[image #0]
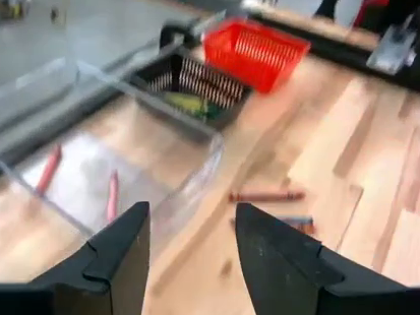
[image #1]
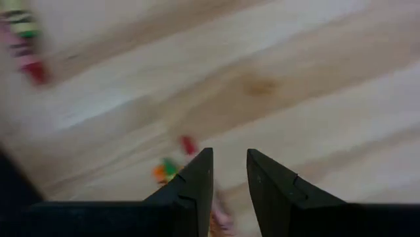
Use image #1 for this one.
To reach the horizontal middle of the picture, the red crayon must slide right.
